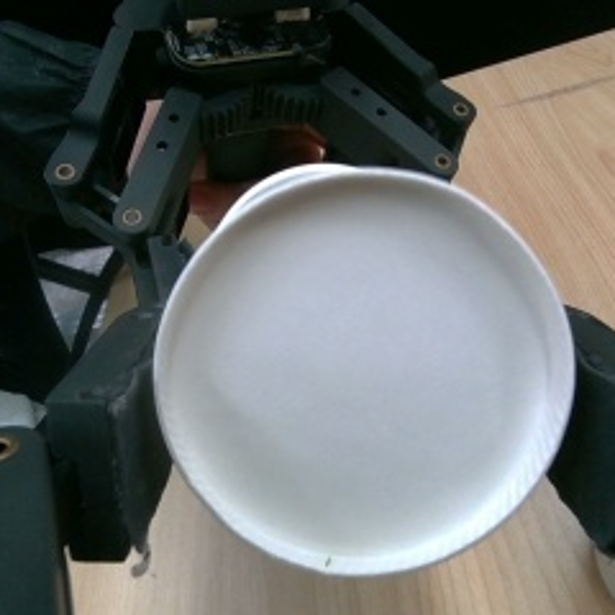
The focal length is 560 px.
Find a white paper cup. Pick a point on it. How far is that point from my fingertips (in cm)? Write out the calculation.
Where the fingertips would meet: pixel (347, 339), depth ≈ 11.2 cm
White paper cup: pixel (362, 352), depth ≈ 7.1 cm
Forward = object depth − fingertip depth = 7.1 − 11.2 = -4.1 cm
Right of the fingertips ≈ -0.1 cm
Down from the fingertips ≈ -0.1 cm
Total distance = √(forward² + right² + down²) = √((-4.1)² + (-0.1)² + (-0.1)²) = 4.1 cm
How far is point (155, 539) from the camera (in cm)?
25.8
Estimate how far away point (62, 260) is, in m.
1.548
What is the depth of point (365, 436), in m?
0.071
